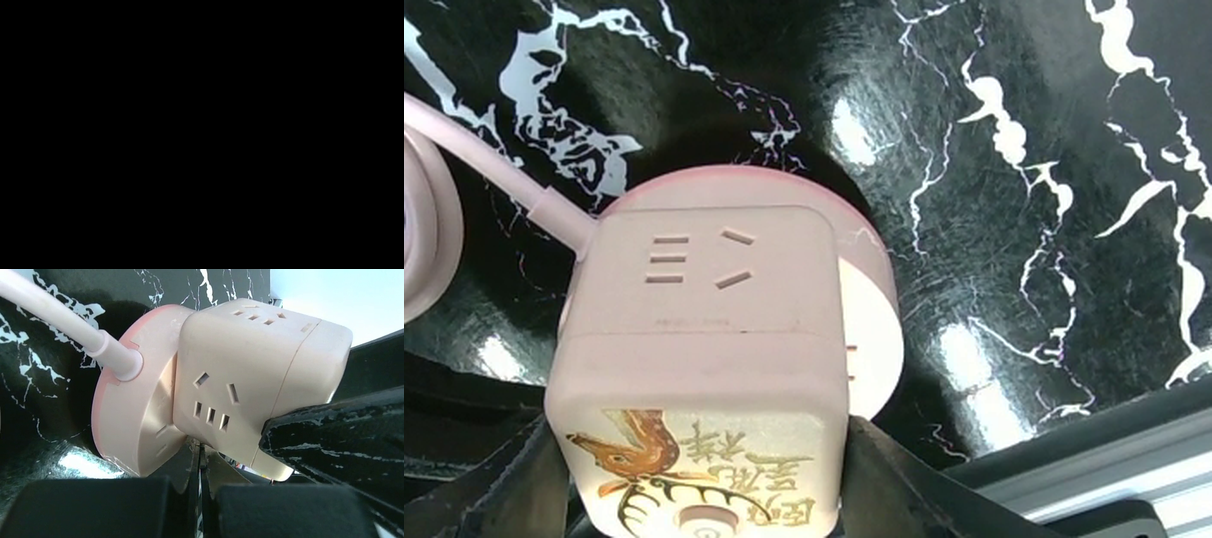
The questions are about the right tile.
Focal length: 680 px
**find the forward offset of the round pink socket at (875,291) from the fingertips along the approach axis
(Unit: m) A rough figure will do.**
Roughly 0.04 m ahead of the tips.

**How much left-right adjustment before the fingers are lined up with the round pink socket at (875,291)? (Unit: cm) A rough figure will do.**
I'd say 4 cm right.

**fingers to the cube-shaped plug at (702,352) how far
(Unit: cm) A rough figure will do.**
Close to 3 cm.

